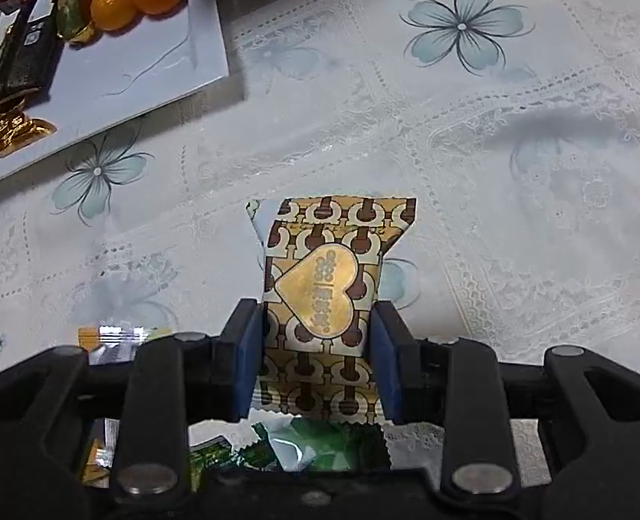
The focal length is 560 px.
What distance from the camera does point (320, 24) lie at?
353 millimetres

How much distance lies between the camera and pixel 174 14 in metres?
0.40

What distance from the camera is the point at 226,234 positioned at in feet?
1.01

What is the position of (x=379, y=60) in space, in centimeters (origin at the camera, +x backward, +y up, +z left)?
(-32.6, 11.8, -3.6)

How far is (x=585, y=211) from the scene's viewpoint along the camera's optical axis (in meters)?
0.25

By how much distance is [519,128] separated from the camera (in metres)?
0.28

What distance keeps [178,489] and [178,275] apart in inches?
10.06

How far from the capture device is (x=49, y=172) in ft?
1.23

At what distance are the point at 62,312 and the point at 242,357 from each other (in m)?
0.25

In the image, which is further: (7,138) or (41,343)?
(7,138)

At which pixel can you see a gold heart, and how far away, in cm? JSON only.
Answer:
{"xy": [327, 277], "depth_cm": 13.9}

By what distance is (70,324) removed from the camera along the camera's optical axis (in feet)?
1.03

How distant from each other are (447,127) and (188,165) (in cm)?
15.4

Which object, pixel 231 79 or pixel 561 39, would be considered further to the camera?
pixel 231 79

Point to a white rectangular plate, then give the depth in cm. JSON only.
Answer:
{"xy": [128, 77], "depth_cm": 38.3}

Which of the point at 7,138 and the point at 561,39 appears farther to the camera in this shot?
the point at 7,138

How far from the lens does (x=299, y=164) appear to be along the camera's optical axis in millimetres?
312

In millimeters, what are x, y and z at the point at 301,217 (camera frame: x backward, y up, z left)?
(-147, 11, 5)

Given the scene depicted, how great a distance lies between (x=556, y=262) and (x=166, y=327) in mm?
197
